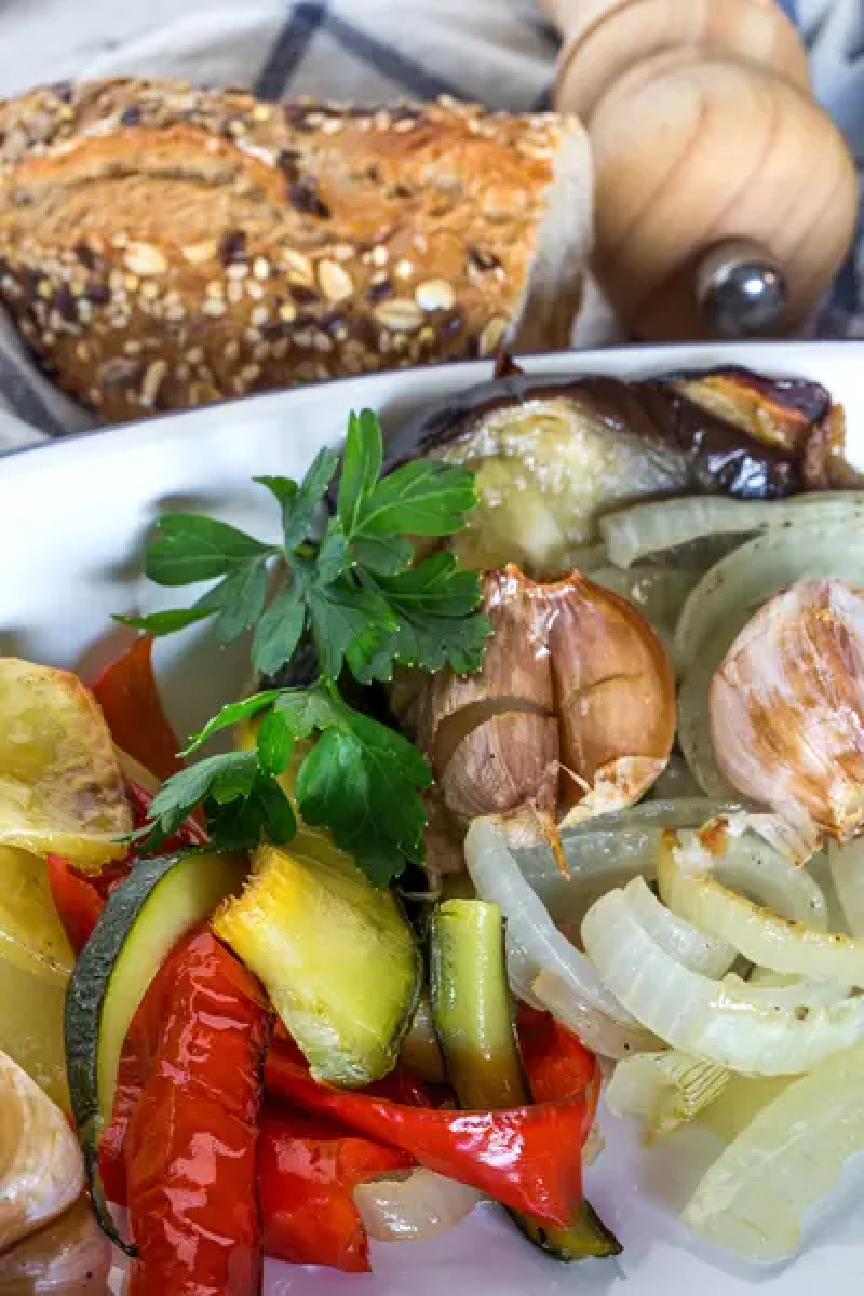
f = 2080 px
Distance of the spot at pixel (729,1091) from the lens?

approx. 35.4 cm

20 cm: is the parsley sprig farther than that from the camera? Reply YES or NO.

YES

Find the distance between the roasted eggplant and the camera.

approx. 39.2 cm

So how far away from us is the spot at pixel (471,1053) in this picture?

approx. 33.8 cm

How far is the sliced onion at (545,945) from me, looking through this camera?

approx. 35.3 cm

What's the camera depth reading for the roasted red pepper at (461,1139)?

approx. 32.6 cm

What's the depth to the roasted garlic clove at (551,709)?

approx. 36.3 cm

